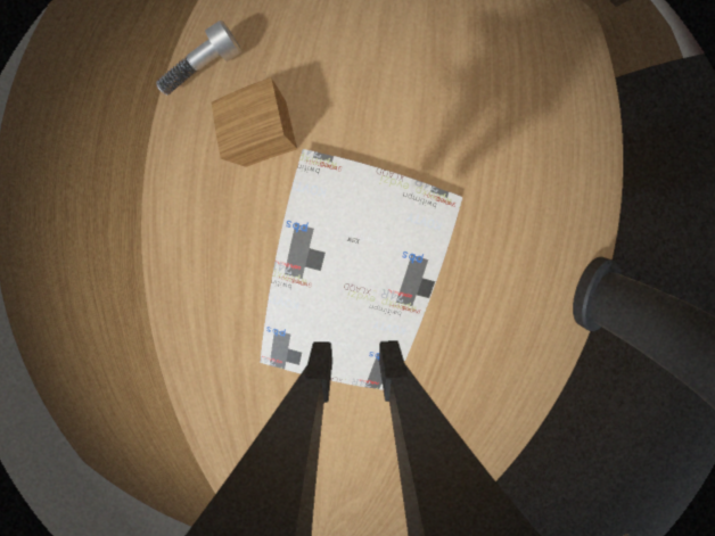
(1) Check: the book at pixel (354, 265) nearer than 8 cm to camera?
Solution: no
(2) I need to know which of the cube at pixel (253, 124) and the surface at (158, 458) is farther from the camera.
Solution: the surface at (158, 458)
(3) Which is nearer to us in this shot, the bolt at pixel (202, 57) or the surface at (363, 396)?
Solution: the bolt at pixel (202, 57)
(4) Range to the surface at (331, 319) in centimeters?
Solution: ~19.4 cm
(5) Between the surface at (338, 451) and the surface at (548, 81), what's closest to the camera?
Solution: the surface at (548, 81)
(6) Please determine how far apart the bolt at pixel (202, 57) and the cube at pixel (253, 124) are. Report lengths in centimeters.
Solution: ~10.0 cm
(7) The surface at (499, 381) is how far from the camera in centimeters?
Solution: ~23.3 cm
